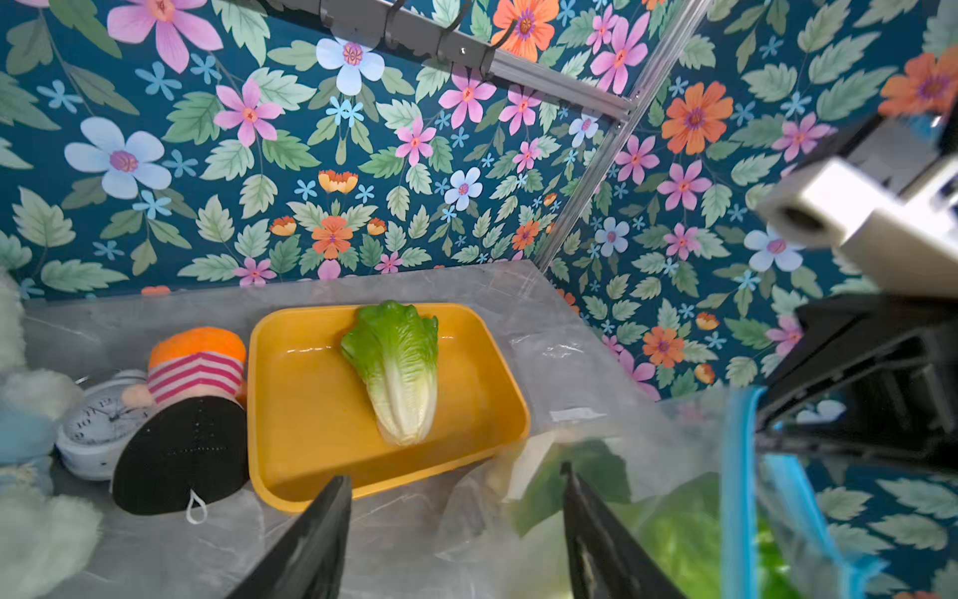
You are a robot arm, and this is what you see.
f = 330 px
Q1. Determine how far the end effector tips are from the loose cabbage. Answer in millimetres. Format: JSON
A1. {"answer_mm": 357}

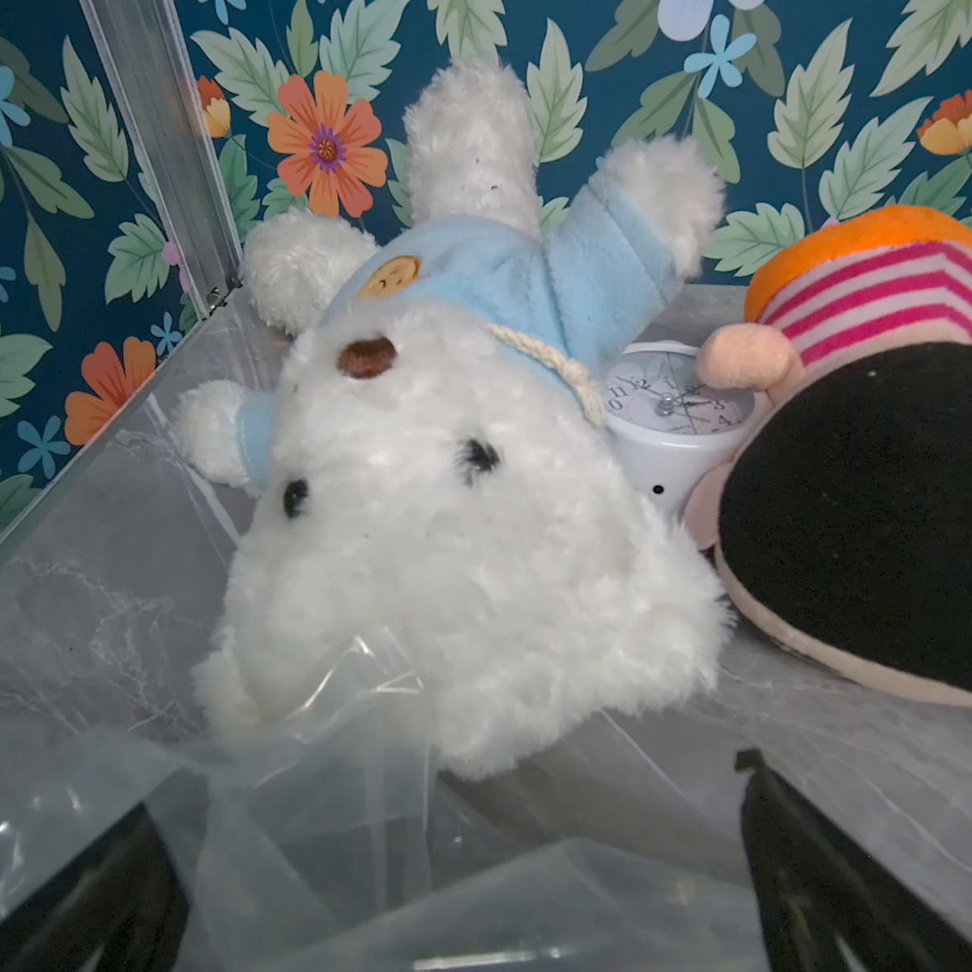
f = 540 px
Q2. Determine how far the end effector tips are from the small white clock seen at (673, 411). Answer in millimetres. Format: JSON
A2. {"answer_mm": 175}

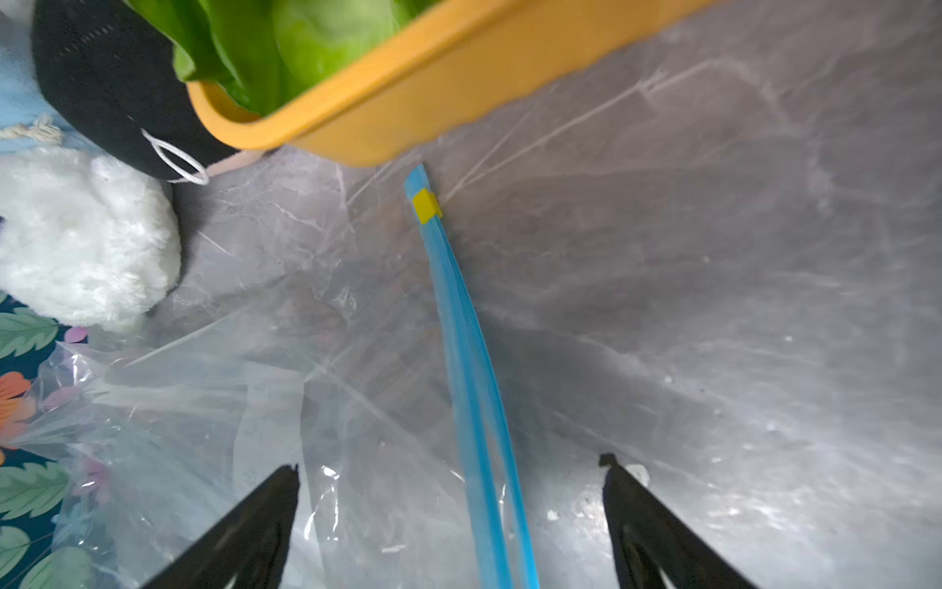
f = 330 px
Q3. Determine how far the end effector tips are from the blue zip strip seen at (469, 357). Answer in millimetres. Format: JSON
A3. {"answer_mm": 62}

